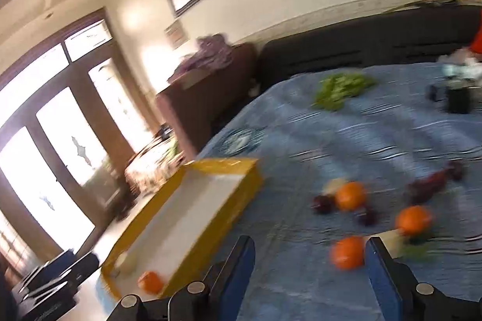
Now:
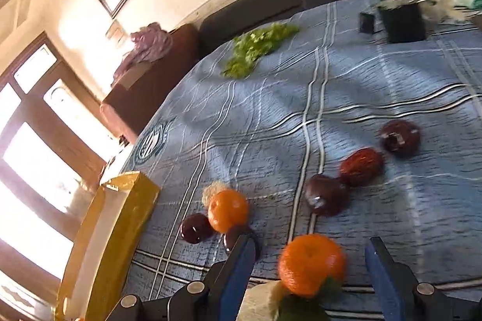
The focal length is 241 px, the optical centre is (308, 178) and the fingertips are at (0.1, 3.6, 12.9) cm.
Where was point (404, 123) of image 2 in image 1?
[458, 162]
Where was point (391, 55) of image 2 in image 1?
[450, 121]
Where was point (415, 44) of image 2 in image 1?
[465, 116]
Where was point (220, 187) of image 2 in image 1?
[344, 181]
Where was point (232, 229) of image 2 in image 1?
[356, 206]
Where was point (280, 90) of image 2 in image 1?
[377, 128]
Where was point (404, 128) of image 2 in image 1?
[458, 164]
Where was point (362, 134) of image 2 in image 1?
[435, 165]
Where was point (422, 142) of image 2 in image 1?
[466, 174]
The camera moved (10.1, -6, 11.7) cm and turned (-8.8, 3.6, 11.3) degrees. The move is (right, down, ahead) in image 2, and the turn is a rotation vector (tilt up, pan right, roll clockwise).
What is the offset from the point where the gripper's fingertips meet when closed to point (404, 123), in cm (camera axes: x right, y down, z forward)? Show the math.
In image 1: (458, 162)
Lens distortion: too large to triangulate
Estimated depth ≈ 15.2 cm
Right of the camera ≈ 6.5 cm
Down from the camera ≈ -3.7 cm
From the fingertips = (right, down, depth) - fingertips = (6.5, -3.7, 15.2) - (0.1, 3.6, 12.9) = (6.4, -7.3, 2.3) cm
Between the fingers? no
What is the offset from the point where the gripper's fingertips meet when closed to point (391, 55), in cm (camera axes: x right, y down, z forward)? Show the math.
In image 1: (450, 121)
Lens distortion: too large to triangulate
Estimated depth ≈ 21.4 cm
Right of the camera ≈ 8.6 cm
Down from the camera ≈ -12.7 cm
From the fingertips = (right, down, depth) - fingertips = (8.6, -12.7, 21.4) - (0.1, 3.6, 12.9) = (8.5, -16.3, 8.5) cm
Between the fingers? no
